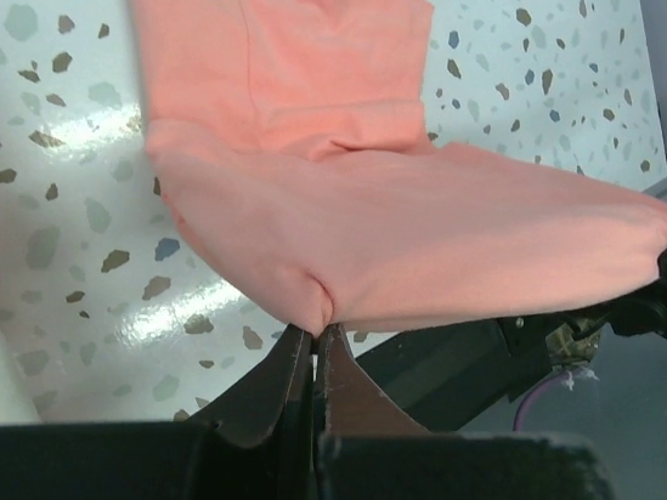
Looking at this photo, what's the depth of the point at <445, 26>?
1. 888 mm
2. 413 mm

2

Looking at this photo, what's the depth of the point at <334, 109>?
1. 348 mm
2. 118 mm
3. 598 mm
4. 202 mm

1

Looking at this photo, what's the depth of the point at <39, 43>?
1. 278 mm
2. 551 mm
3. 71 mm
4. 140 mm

1

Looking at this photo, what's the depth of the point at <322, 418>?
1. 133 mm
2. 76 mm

2

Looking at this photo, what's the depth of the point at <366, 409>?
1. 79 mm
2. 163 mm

1

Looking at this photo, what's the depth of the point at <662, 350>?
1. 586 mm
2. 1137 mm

1

